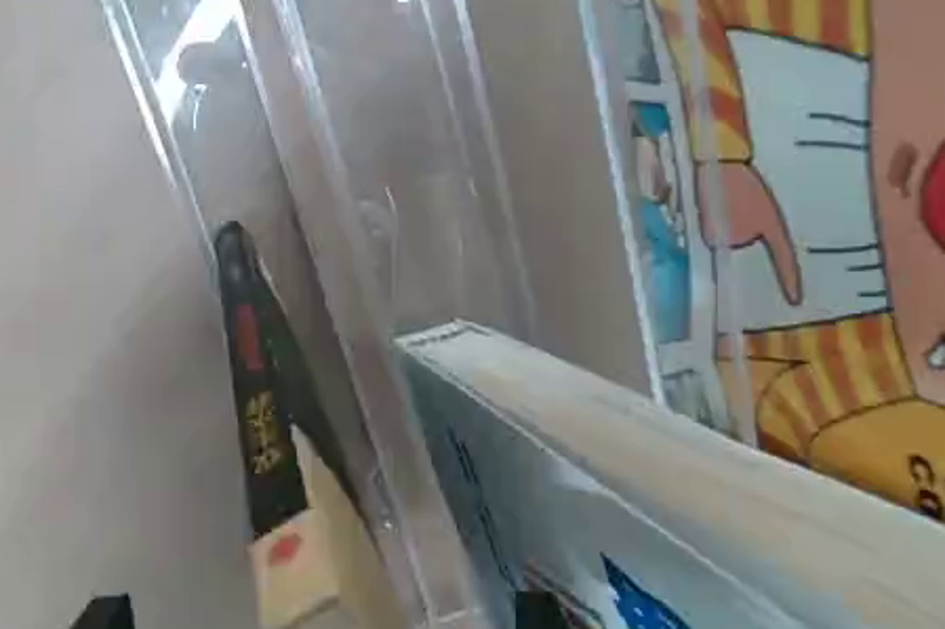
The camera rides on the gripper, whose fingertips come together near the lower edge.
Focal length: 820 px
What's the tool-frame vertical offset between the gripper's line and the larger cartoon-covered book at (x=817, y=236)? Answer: 0.07 m up
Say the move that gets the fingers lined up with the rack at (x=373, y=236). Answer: 0.01 m right, then 0.07 m up
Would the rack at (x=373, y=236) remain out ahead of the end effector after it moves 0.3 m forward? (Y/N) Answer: N
